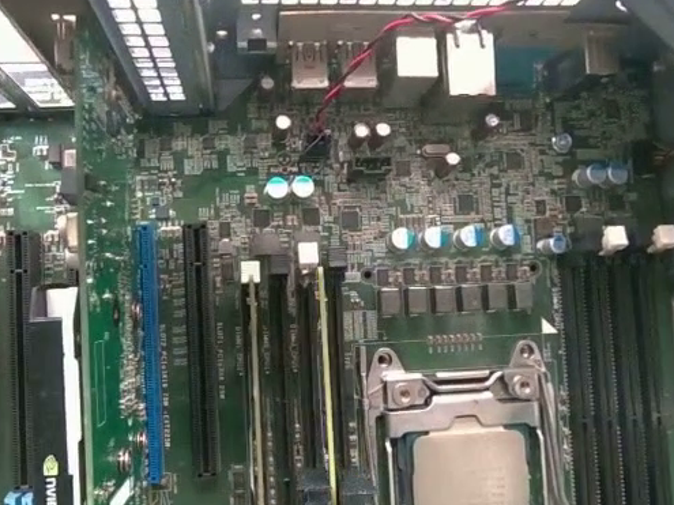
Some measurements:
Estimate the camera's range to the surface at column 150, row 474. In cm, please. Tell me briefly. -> About 17.5 cm.
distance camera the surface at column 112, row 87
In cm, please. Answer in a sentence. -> Its depth is about 15.4 cm.
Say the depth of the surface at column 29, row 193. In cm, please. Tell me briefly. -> Maybe 19.0 cm.
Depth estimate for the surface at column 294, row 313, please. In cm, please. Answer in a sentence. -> It's about 19.7 cm away.
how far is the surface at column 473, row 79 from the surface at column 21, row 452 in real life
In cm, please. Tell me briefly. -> Close to 20.0 cm.
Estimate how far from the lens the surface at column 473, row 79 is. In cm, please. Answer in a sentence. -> The depth is 19.0 cm.
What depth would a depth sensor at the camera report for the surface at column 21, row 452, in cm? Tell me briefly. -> Close to 17.3 cm.
